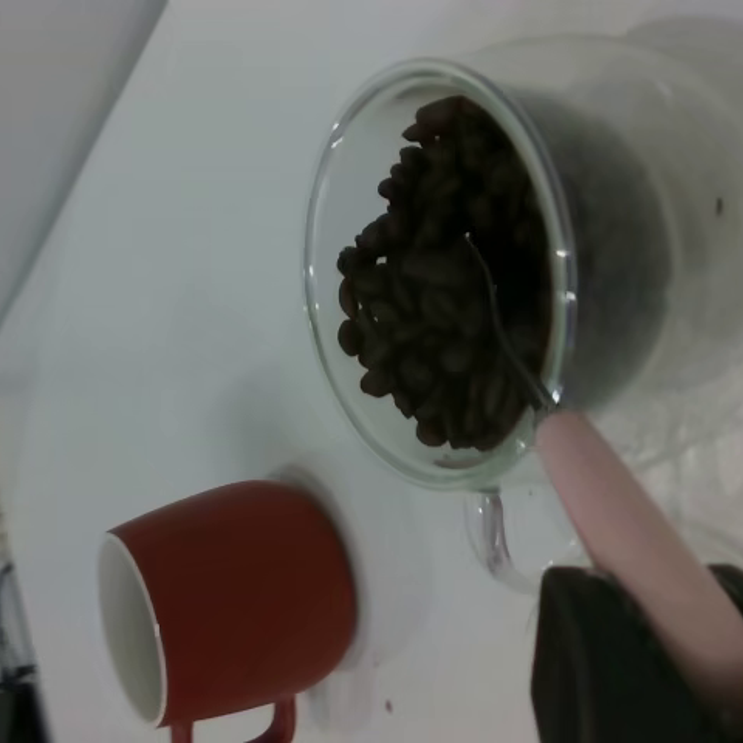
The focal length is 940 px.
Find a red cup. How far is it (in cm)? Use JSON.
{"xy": [236, 606], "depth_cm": 35.1}
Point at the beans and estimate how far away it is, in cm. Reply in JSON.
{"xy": [443, 302], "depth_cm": 19.1}
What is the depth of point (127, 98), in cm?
50.7
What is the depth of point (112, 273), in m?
0.568
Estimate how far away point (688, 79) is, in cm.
21.8
